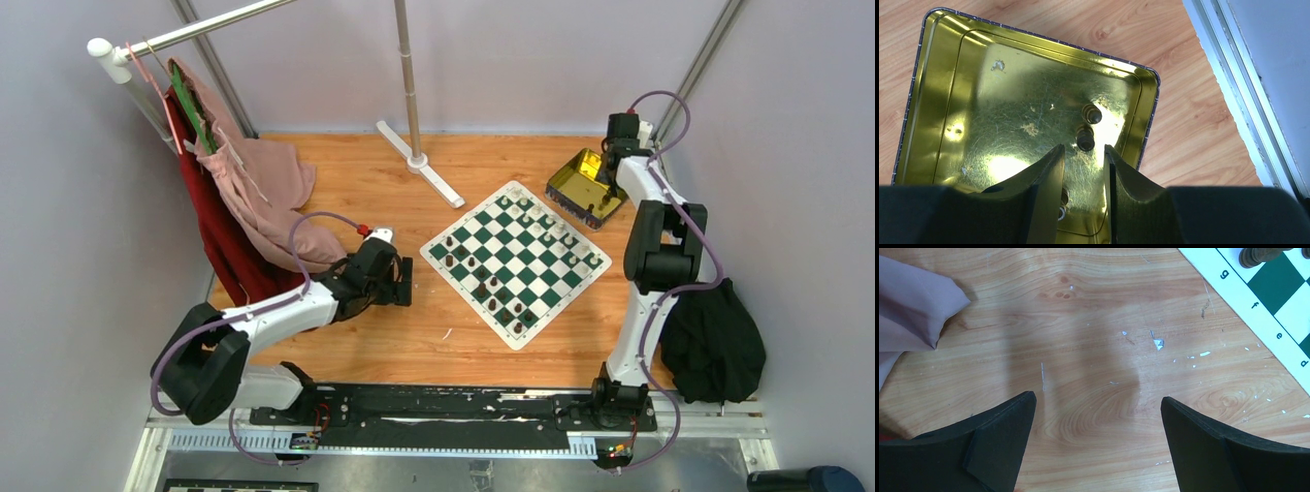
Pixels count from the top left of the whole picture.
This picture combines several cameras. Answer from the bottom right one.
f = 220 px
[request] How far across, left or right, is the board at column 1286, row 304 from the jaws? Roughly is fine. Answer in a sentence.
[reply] It's 0.16m to the right.
